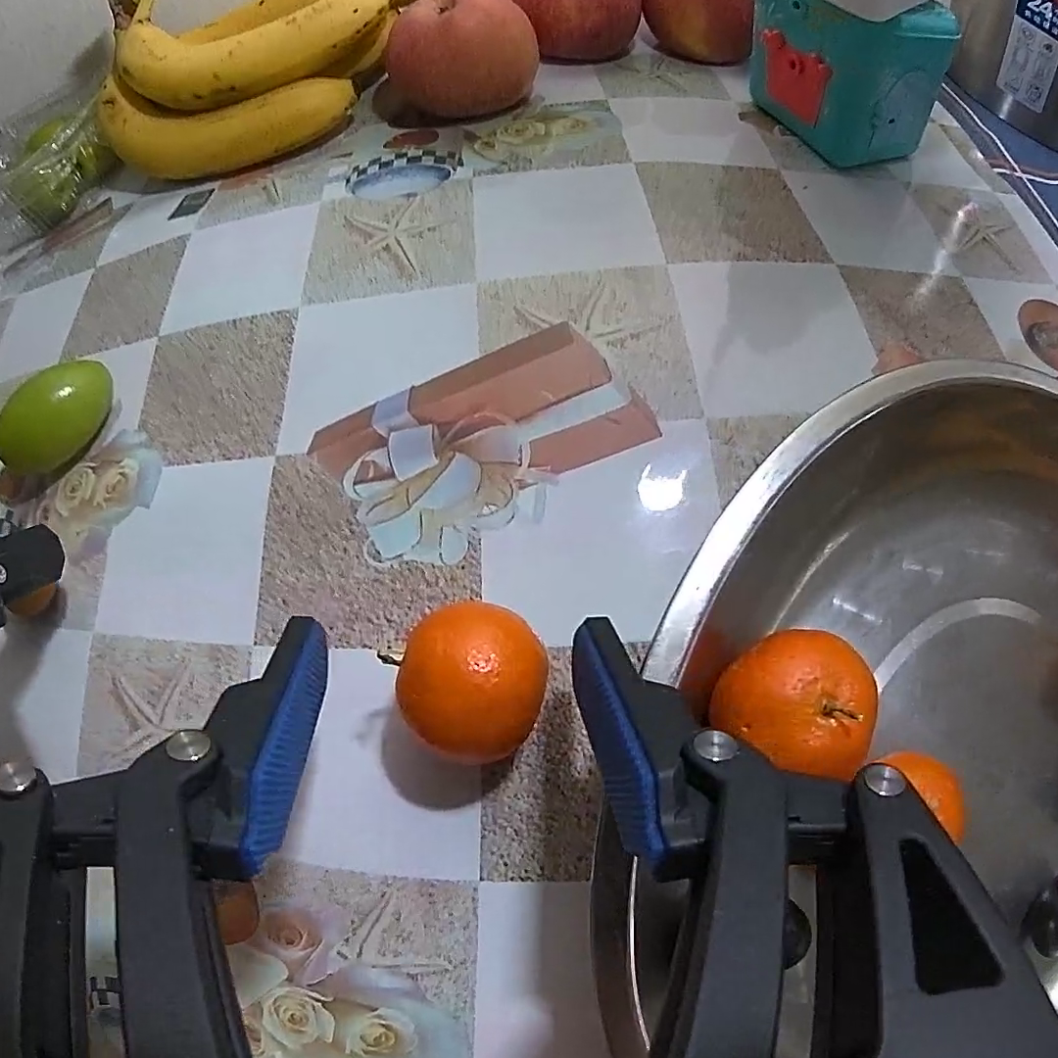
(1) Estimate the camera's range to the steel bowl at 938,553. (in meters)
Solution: 0.128 m
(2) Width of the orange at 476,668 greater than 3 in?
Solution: No
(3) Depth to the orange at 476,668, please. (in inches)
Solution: 4.5 in
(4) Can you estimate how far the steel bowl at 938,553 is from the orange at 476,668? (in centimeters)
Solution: 13.7 cm
